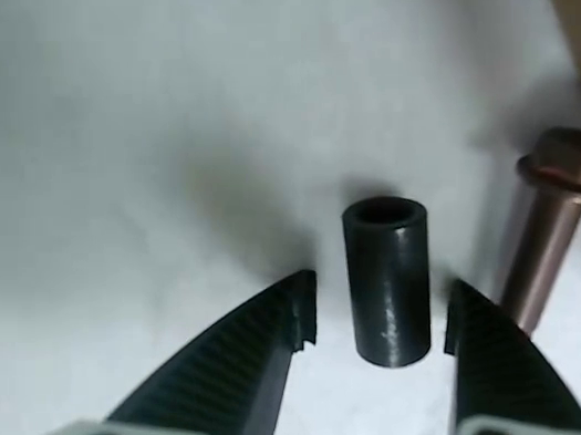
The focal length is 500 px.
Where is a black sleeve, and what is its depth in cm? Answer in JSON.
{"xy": [388, 281], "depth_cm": 11.3}
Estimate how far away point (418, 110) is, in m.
0.11
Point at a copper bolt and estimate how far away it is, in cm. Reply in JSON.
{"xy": [558, 218], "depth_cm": 10.8}
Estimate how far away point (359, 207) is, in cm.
11.6
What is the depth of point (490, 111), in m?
0.11
